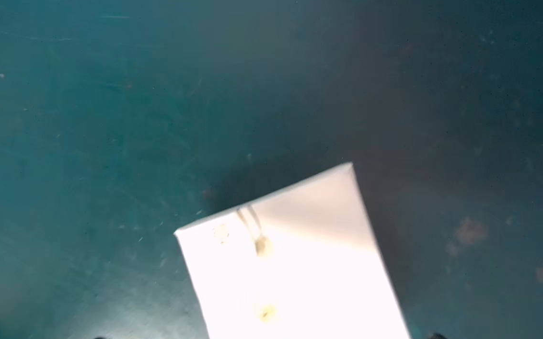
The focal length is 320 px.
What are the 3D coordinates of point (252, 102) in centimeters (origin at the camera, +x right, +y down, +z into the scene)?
(-1.2, -3.7, 19.1)

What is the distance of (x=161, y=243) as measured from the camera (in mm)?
188

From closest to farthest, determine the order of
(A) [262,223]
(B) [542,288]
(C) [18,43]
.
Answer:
(A) [262,223] < (B) [542,288] < (C) [18,43]

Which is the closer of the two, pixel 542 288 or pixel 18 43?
pixel 542 288

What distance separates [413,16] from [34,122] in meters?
0.236

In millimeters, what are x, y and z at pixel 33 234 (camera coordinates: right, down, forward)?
(-148, 38, 192)

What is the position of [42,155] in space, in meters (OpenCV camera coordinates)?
(-0.143, -0.008, 0.196)

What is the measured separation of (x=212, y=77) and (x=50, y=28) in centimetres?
11.0

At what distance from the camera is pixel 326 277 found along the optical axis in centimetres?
14.7

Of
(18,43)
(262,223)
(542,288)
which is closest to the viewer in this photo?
(262,223)

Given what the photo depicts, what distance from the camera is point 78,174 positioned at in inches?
7.62

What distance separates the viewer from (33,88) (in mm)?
199

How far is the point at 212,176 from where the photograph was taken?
189 millimetres

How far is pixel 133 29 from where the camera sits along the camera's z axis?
198 millimetres

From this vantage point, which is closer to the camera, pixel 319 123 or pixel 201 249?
pixel 201 249

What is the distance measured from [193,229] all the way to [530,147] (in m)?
0.183

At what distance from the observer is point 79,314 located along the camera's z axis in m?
0.187

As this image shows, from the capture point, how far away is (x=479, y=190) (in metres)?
0.181

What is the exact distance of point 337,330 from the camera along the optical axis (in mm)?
145

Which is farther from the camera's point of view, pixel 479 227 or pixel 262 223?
pixel 479 227

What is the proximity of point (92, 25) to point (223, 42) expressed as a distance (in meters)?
0.084

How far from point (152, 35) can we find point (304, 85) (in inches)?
3.83

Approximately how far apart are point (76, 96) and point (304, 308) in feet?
0.583
